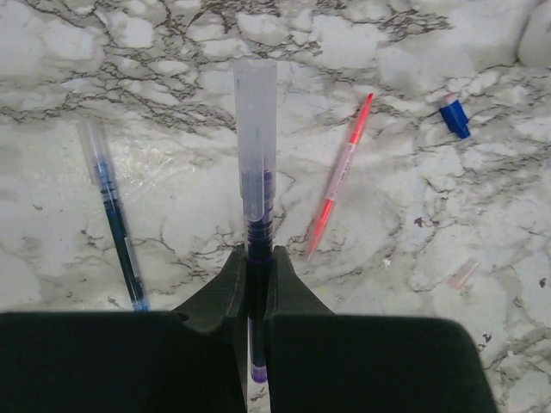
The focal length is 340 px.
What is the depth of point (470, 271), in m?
0.308
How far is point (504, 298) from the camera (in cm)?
31.9
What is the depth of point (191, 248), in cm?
25.4
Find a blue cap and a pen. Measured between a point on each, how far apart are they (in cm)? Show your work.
Blue cap: pixel (452, 112), depth: about 28.2 cm
Pen: pixel (341, 169), depth: about 26.6 cm
Offset across the image: about 10.9 cm
Depth offset = 28.2 - 26.6 = 1.6 cm
Total distance = sqrt(offset across the image^2 + depth offset^2) = sqrt(10.9^2 + 1.6^2) = 11.0 cm
